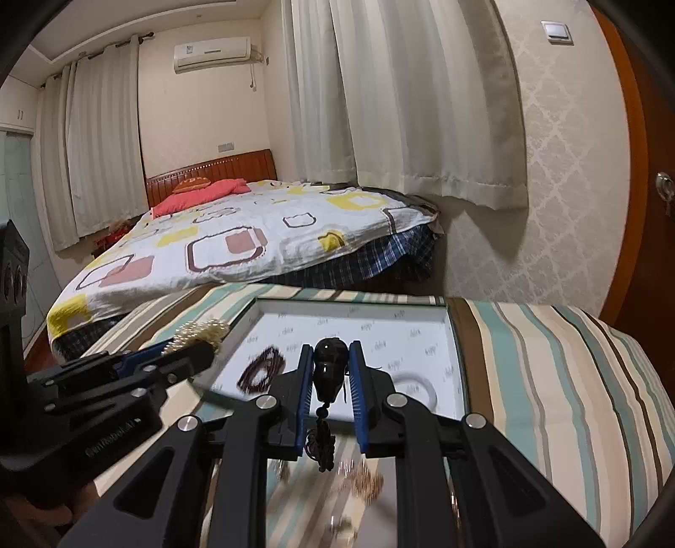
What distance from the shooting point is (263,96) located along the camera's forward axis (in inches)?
85.04

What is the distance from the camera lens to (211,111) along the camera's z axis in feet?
6.525

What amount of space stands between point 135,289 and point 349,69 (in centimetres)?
120.8

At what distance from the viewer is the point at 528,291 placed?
0.662 meters

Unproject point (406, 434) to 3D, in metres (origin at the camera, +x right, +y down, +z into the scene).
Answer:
(0.022, 0.041, 0.062)

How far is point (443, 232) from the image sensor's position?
36.81 inches

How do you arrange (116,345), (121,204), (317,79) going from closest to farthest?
(116,345) → (317,79) → (121,204)

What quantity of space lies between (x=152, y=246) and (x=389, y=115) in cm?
102.4

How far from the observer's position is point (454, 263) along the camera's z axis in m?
0.941

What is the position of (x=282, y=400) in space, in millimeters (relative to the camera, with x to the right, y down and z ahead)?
(-16, 39, 82)

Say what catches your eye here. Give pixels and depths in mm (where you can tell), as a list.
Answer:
- pearls (198, 331): 145 mm
- dark rounded pendant (331, 367): 112 mm
- red bead bracelet (262, 369)

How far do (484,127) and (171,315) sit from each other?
0.925m

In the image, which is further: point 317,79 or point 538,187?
point 317,79

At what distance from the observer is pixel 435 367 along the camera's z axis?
30.2 cm

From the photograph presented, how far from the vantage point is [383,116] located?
2.752ft

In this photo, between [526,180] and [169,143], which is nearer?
[526,180]

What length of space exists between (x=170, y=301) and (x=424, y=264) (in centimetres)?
92.6

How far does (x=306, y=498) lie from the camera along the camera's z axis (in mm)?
177
